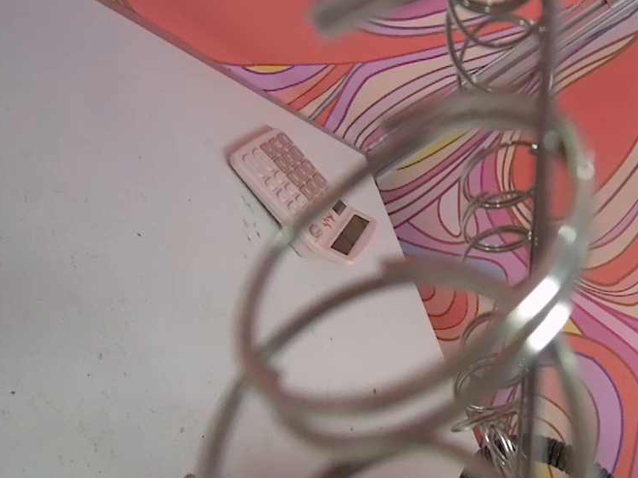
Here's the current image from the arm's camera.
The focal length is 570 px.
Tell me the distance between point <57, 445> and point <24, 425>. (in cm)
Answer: Looks like 1.7 centimetres.
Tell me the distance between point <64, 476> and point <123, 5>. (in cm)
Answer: Looks like 43.8 centimetres.
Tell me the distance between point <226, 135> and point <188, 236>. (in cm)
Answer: Looks like 14.8 centimetres.
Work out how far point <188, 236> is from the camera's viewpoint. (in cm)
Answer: It's about 51.3 centimetres away.
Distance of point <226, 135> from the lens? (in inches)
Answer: I'd say 24.7 inches.
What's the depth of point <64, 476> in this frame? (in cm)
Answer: Close to 34.0 centimetres.
